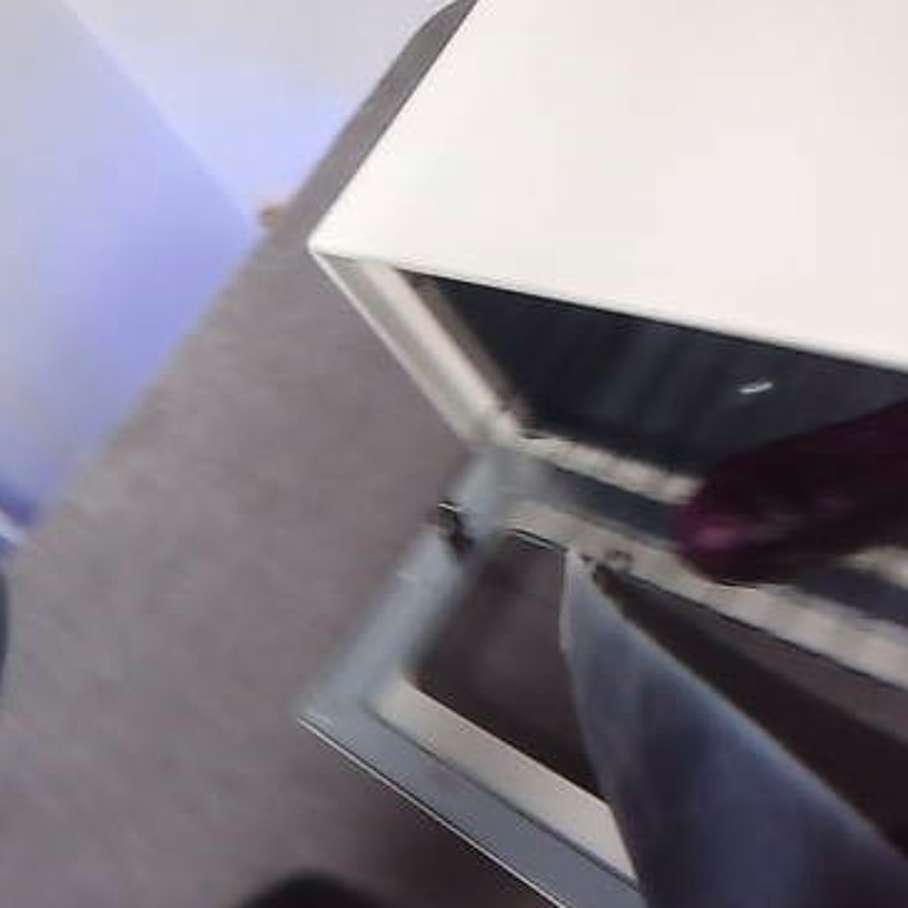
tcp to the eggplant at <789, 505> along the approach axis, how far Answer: 20.7 cm
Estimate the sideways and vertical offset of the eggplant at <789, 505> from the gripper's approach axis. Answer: right: 15.9 cm, down: 9.9 cm
